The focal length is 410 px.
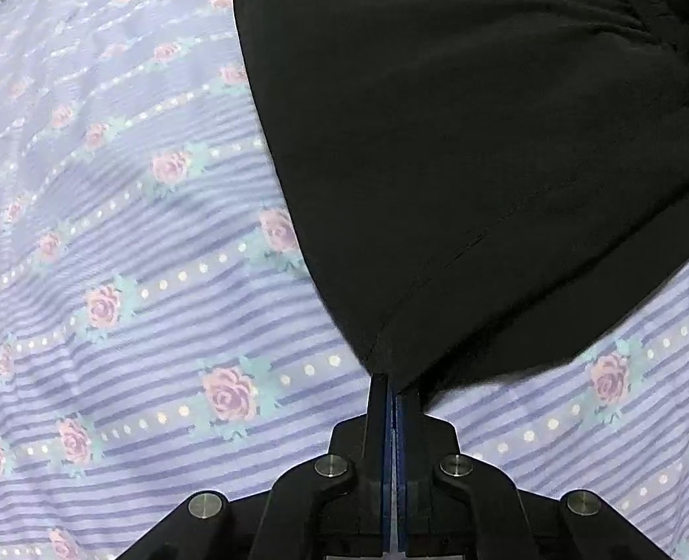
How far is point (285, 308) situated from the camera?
0.501 ft

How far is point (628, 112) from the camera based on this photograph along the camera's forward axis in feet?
0.48

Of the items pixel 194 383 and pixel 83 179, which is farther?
pixel 83 179

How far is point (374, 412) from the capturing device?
0.10 metres

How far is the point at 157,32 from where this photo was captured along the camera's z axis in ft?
0.80

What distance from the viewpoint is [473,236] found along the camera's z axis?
0.14 metres

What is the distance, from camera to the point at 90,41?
0.862 feet

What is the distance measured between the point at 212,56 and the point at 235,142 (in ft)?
0.28

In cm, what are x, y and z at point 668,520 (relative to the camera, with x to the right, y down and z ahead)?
(12.2, 9.5, 9.9)

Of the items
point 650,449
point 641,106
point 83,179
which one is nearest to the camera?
point 650,449

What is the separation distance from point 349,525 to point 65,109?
320 millimetres

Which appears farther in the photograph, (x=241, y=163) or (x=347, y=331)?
(x=241, y=163)

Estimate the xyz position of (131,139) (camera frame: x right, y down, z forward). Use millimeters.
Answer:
(-126, -80, 204)

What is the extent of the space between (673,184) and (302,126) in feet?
0.55

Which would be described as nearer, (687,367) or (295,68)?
(687,367)

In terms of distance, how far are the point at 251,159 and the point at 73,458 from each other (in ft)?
0.54

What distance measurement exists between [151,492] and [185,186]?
137mm

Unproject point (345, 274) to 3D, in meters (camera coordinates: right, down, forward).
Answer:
(0.000, -0.002, 0.146)

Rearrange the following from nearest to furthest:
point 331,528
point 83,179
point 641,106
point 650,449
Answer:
point 331,528 → point 650,449 → point 641,106 → point 83,179

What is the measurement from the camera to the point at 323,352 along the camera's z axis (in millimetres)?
145

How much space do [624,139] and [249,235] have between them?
17.0 cm

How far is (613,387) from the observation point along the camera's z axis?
122mm

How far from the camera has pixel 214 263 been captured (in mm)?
165
